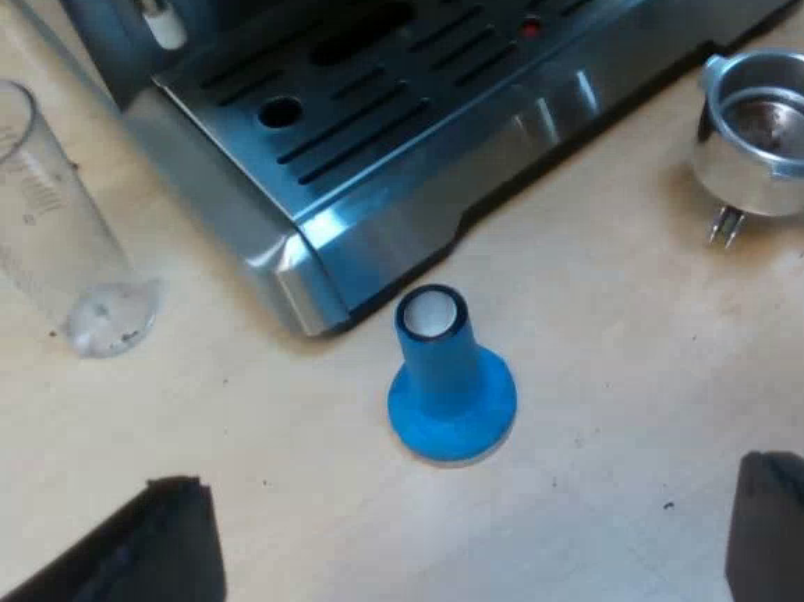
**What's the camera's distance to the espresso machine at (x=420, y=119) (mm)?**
350 mm.

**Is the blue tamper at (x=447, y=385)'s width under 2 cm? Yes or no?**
No.

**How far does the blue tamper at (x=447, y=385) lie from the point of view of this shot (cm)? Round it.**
30 cm.

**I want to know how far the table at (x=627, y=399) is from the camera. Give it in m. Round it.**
0.33 m.

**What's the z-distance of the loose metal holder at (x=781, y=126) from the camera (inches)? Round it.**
13 in.

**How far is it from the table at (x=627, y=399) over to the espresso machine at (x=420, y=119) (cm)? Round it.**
14 cm.

